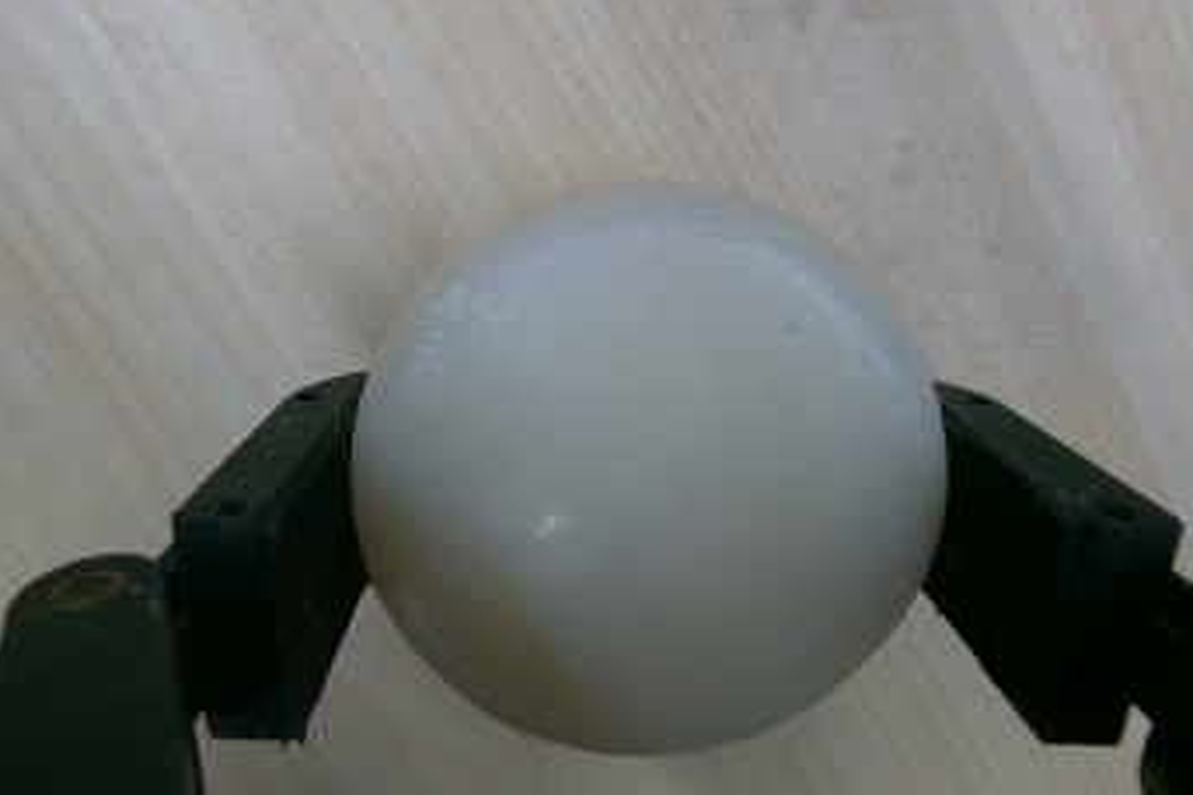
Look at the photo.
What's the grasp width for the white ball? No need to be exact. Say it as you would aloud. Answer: Six centimetres.
